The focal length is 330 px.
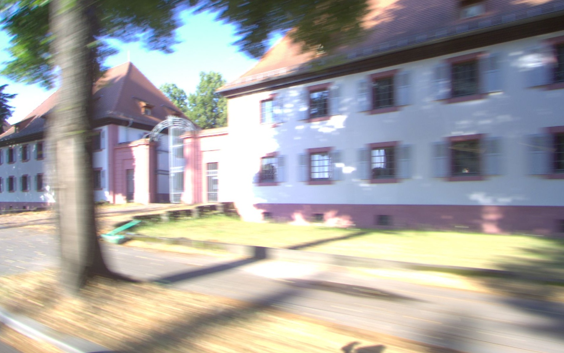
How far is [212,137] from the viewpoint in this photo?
1998 cm

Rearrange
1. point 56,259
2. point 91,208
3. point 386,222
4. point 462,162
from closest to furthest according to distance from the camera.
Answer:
point 91,208 < point 56,259 < point 462,162 < point 386,222

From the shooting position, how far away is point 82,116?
4.03 m

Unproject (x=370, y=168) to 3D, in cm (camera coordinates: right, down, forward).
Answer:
(396, -31, 1480)

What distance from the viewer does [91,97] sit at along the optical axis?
13.6 feet

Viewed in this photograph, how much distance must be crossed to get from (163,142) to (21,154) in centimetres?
1679

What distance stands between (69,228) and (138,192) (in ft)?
68.5

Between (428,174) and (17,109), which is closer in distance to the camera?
(428,174)

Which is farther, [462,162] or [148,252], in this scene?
[462,162]

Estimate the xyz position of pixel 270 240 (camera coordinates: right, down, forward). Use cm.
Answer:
(-32, 173, 903)

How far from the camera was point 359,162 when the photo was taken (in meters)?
15.0

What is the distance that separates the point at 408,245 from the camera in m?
8.58

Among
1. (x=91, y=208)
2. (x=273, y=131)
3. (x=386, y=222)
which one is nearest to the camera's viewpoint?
(x=91, y=208)

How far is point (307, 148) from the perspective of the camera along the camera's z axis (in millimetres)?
16389

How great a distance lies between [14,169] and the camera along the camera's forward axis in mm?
33452

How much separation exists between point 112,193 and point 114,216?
35.2ft

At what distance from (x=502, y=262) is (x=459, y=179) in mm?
7195

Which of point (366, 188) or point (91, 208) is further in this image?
point (366, 188)

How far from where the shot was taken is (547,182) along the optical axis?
38.6 feet

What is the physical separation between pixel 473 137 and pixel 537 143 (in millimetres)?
1947

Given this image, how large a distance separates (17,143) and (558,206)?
43.2 m

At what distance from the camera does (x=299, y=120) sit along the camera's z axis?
1671cm

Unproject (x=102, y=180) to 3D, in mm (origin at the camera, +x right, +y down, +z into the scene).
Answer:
(-2419, 48, 4293)
